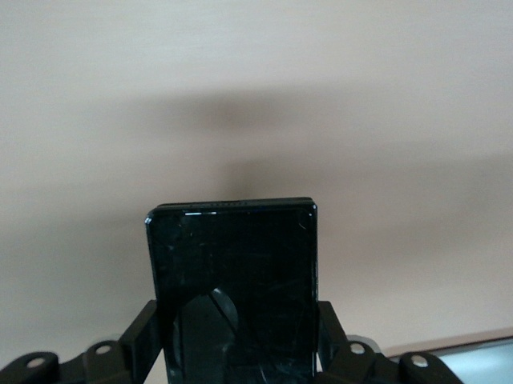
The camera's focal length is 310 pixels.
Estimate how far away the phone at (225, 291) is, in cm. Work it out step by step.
Actual size: about 7.0 cm
Endpoints: (157, 293), (317, 290)
Size in the image = sqrt((317 - 157)^2 + (293 - 290)^2) = 160 px
Depth = focal length * actual size / size in the image = 310 * 7.0 / 160 = 13.6 cm
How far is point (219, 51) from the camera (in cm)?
22.7
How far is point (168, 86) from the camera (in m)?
0.232
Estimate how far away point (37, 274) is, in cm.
27.9
